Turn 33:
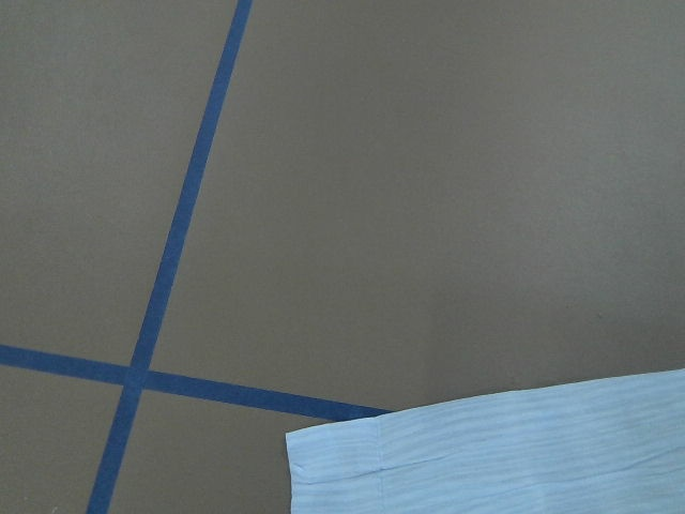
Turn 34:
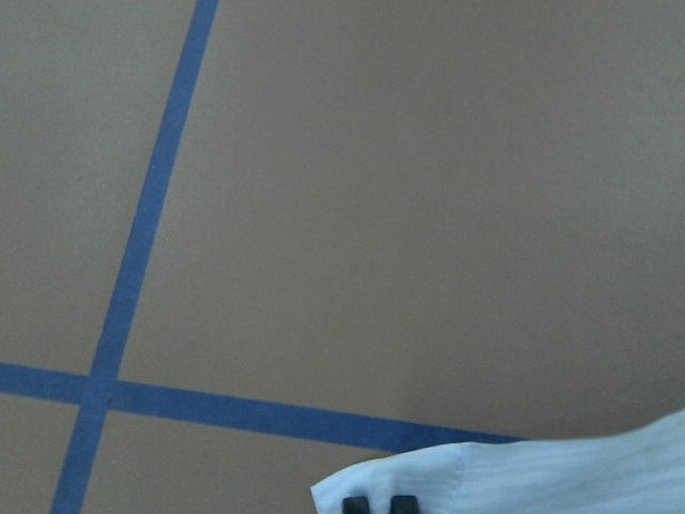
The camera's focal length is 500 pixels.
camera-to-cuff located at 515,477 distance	0.151 meters
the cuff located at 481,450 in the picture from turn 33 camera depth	0.262 meters
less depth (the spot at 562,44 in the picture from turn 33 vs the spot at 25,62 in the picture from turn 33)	The spot at 25,62 in the picture from turn 33
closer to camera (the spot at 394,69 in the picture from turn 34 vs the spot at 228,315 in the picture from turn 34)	The spot at 228,315 in the picture from turn 34
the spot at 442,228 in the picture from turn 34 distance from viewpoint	0.183 meters
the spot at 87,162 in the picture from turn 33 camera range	0.300 meters
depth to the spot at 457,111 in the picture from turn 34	0.198 meters
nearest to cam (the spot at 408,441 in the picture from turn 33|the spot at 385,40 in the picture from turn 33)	The spot at 408,441 in the picture from turn 33
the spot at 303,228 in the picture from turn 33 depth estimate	0.299 meters
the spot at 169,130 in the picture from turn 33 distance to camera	0.312 meters
